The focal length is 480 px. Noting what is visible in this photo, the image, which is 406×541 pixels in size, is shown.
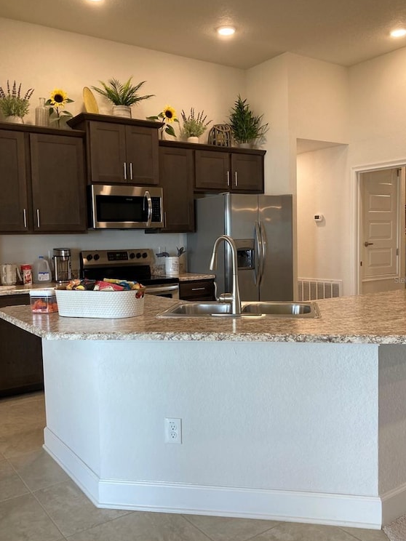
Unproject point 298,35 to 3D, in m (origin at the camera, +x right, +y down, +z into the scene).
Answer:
(0.91, -2.23, 4.66)

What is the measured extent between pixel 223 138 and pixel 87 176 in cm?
170

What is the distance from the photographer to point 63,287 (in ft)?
7.50

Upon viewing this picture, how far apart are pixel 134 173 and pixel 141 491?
2.99 m

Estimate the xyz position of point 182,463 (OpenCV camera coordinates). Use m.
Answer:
(-0.09, 0.86, 2.14)

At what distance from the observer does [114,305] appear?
2157 mm

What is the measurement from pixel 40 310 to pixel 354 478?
160 centimetres

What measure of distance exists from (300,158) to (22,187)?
11.7ft

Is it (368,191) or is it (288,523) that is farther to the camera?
(368,191)

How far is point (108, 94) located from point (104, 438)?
11.1ft

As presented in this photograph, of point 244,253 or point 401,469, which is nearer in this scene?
point 401,469

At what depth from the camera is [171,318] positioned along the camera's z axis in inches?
84.5

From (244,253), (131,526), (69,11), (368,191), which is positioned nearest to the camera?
(131,526)

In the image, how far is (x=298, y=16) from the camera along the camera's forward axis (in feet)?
13.8

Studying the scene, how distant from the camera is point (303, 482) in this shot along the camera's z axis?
2.05 metres

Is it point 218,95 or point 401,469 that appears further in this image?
point 218,95

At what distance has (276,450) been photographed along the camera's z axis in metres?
2.07

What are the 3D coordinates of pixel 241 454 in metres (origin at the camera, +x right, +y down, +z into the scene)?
(0.17, 0.80, 2.09)

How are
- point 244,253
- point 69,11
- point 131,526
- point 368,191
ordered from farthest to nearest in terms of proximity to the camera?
point 368,191
point 244,253
point 69,11
point 131,526

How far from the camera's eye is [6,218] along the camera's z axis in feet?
12.8

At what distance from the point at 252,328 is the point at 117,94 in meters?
3.46

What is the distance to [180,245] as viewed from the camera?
206 inches

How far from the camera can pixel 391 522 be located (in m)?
2.01
